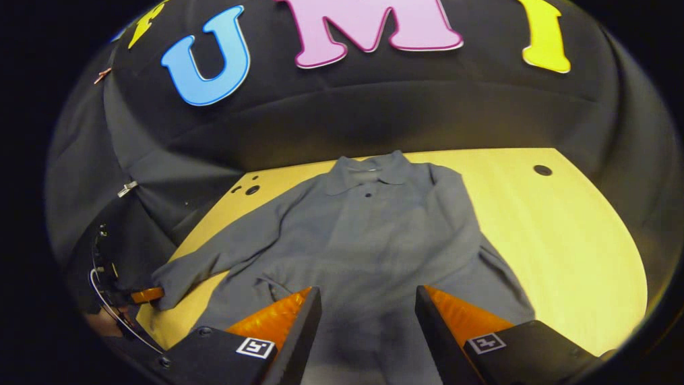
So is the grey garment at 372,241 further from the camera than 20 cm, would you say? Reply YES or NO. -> YES
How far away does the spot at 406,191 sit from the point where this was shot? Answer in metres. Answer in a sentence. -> The spot at 406,191 appears at a camera distance of 0.448 m.
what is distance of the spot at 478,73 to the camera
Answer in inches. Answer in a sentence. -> Along the camera's viewing axis, the spot at 478,73 is 13.5 in out.
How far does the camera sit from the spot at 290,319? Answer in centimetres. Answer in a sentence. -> The spot at 290,319 lies at roughly 9.8 cm from the camera.
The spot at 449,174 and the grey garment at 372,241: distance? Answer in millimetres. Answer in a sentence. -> The Euclidean distance from the spot at 449,174 to the grey garment at 372,241 measures 241 mm.
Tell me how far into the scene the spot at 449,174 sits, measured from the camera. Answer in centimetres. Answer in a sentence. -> In camera coordinates, the spot at 449,174 has a depth of 42.7 cm.
